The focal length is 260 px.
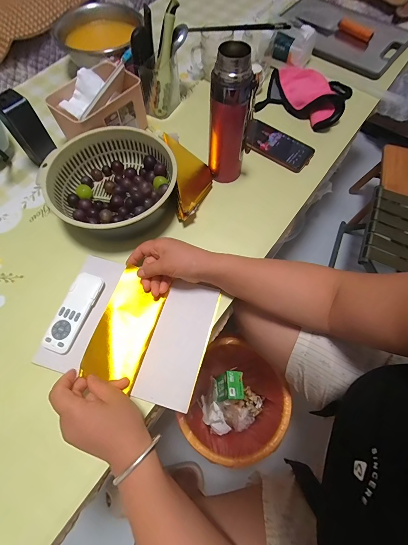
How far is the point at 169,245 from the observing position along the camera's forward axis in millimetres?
402

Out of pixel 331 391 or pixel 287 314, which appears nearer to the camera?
pixel 287 314

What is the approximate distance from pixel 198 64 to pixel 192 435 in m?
0.880

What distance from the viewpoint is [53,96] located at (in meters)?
0.505

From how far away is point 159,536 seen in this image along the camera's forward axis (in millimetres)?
268

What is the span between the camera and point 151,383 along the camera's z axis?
1.244ft

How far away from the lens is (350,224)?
1.029 m

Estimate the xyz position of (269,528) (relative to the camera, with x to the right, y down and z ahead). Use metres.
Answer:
(0.089, 0.345, 0.351)

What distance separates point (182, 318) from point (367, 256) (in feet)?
1.954

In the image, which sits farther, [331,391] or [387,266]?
[387,266]

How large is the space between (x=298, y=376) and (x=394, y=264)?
1.572 ft

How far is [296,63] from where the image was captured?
25.50 inches

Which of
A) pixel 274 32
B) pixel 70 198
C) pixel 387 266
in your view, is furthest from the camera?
pixel 387 266

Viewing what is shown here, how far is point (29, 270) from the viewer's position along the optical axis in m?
0.462

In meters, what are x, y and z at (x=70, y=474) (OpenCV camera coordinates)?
(-0.185, 0.279, 0.361)

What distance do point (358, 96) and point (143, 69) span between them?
1.695 ft

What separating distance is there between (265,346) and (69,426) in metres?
0.314

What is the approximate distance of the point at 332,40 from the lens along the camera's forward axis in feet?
2.501

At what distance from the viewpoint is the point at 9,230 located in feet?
1.621

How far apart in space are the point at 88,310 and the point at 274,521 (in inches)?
15.88

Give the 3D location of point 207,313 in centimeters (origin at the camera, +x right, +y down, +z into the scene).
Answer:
(0.6, 6.7, 42.5)

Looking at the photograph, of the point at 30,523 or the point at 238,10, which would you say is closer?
the point at 30,523

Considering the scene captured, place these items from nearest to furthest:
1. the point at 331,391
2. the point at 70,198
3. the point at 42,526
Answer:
the point at 42,526
the point at 331,391
the point at 70,198
